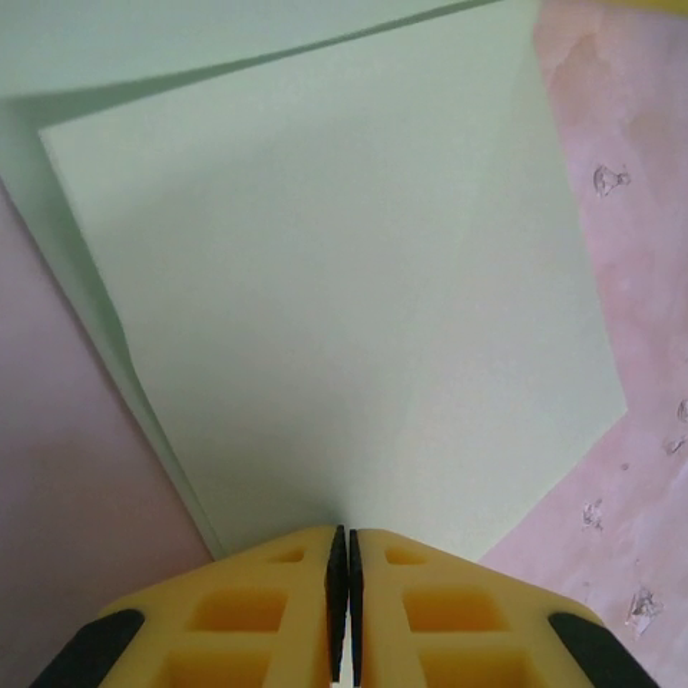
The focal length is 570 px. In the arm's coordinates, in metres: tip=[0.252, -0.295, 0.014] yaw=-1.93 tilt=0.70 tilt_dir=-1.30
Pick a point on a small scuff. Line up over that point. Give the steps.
Small scuff: at (644, 608)
Where the gripper would land: (338, 550)
Offset right in the image ≈ 0.099 m
Offset up in the image ≈ -0.040 m
Image right, in the arm's axes = (cos(yaw), sin(yaw)) = (cos(-1.93), sin(-1.93)) = (-0.352, -0.936)
Image up, in the arm's axes = (-sin(yaw), cos(yaw)) = (0.936, -0.352)
Move = offset right × image right + offset up × image up = 0.099 × (-0.352, -0.936) + (-0.040) × (0.936, -0.352) = (-0.072, -0.079) m
Target = tip + move = (0.252, -0.295) + (-0.072, -0.079) = (0.180, -0.374) m
Distance to move = √((-0.072)² + (-0.079)²) = 0.107 m
Lined up before moving (within 0.02 m)? 0.107 ≥ 0.02, so no
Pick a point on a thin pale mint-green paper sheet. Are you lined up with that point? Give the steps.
Thin pale mint-green paper sheet: at (331, 232)
Where the gripper would land: (338, 550)
Offset right in the image ≈ -0.003 m
Offset up in the image ≈ 0.052 m
Image right, in the arm's axes = (cos(yaw), sin(yaw)) = (cos(-1.93), sin(-1.93)) = (-0.352, -0.936)
Image up, in the arm's axes = (-sin(yaw), cos(yaw)) = (0.936, -0.352)
Move = offset right × image right + offset up × image up = -0.003 × (-0.352, -0.936) + 0.052 × (0.936, -0.352) = (0.050, -0.015) m
Target = tip + move = (0.252, -0.295) + (0.050, -0.015) = (0.302, -0.310) m
Distance to move = √(0.050² + (-0.015)²) = 0.052 m
Lined up (within 0.02 m)? 0.052 ≥ 0.02, so no
